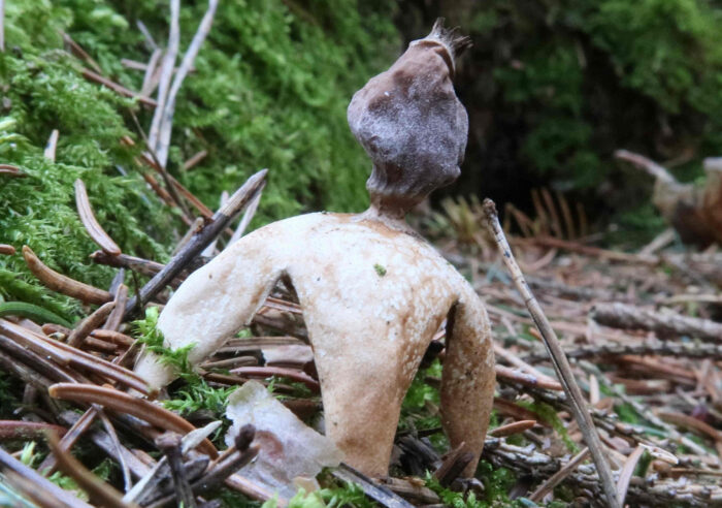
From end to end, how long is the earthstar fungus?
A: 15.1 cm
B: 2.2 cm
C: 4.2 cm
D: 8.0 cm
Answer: C
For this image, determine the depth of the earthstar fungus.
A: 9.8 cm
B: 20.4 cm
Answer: A
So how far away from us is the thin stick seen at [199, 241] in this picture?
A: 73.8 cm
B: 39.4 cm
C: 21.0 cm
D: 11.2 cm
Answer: D
